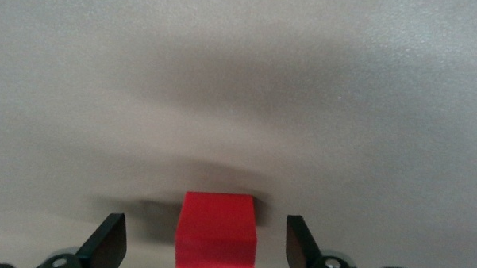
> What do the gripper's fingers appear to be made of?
Black plastic or coated metal
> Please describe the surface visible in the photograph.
The surface is plain, greyish and slightly shiny, with soft shadows across it.
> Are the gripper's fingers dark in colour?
Yes, they are.
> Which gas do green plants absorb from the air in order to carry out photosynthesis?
Green plants absorb carbon dioxide for photosynthesis.
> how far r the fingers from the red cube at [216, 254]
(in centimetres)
3.5 cm.
